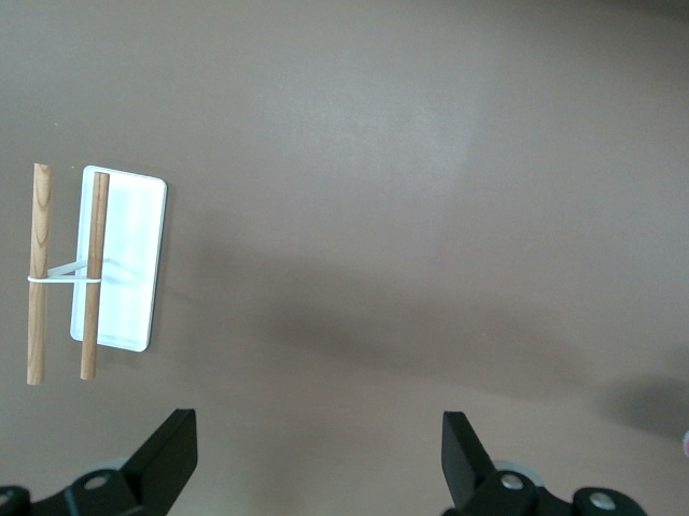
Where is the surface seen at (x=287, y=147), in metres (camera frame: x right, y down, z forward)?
(-0.075, -0.144, 0.523)

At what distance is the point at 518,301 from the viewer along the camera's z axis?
55.6cm

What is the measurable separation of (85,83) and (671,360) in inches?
33.46

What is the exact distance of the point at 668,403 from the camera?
579 mm

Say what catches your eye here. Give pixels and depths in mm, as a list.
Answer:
- rack (98,270): 446 mm

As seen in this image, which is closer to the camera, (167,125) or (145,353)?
(167,125)

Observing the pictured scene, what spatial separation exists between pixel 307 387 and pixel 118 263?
30.3 centimetres

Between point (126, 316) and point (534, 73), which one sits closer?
point (534, 73)

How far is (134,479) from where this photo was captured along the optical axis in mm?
112

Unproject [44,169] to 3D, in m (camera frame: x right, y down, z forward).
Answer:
(-0.297, -0.092, 0.405)

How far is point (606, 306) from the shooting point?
1.821 feet

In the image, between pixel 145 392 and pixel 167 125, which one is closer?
pixel 167 125

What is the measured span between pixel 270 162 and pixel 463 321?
0.33 m

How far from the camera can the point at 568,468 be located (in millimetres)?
601

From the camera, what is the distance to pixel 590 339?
564 millimetres

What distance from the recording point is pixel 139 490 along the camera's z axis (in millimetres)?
112

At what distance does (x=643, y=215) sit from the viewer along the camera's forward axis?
531 mm

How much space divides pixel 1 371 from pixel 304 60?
597mm
